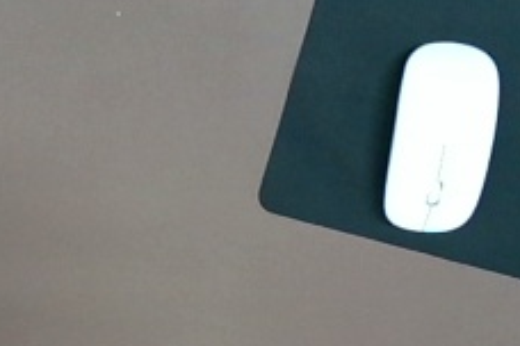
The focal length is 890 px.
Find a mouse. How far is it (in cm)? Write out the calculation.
Position in the image: (443, 137)
Opposite edges: (429, 233), (456, 44)
Size in pixels = √((456 - 429)² + (233 - 44)²) = 191 px
Actual size ≈ 11.2 cm
Depth = focal length · actual size / size in pixels = 890 · 11.2 / 191 = 52.2 cm
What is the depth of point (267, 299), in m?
0.562
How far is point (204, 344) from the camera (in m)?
0.571
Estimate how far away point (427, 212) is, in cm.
53.0
